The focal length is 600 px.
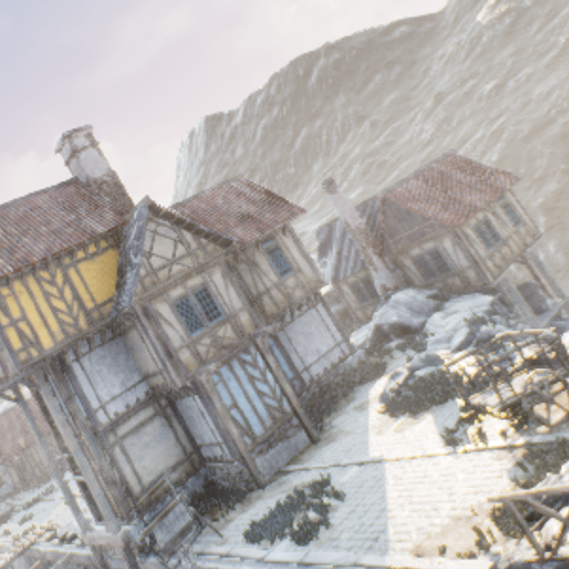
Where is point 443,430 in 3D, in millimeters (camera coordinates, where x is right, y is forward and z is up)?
(3876, 17818, -3629)

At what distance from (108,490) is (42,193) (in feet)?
37.0

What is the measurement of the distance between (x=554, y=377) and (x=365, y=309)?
2166 centimetres

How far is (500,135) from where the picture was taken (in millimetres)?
72589

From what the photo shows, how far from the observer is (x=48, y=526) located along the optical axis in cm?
3007

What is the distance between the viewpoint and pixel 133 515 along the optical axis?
19.2m

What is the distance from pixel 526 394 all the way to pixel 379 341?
14.8 metres

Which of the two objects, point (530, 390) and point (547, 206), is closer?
point (530, 390)

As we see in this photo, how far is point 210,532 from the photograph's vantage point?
762 inches

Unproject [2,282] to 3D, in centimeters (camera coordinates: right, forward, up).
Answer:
(-938, 1893, -1)

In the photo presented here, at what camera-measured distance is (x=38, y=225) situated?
21175 millimetres

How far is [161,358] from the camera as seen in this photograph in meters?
20.3

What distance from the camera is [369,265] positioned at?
33.6 metres

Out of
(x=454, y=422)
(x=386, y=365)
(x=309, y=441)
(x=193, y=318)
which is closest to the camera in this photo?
(x=454, y=422)

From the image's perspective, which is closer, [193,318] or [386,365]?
[193,318]

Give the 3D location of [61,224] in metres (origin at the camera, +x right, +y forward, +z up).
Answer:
(-8.39, 21.49, 2.21)

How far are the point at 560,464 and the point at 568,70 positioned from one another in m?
71.4

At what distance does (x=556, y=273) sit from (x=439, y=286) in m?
23.9

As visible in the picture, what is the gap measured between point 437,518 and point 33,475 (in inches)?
1565

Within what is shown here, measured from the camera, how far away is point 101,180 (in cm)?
2390

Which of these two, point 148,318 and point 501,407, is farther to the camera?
point 148,318

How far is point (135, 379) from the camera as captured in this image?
21.7 meters

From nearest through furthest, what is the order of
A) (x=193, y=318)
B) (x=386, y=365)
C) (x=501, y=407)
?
(x=501, y=407), (x=193, y=318), (x=386, y=365)
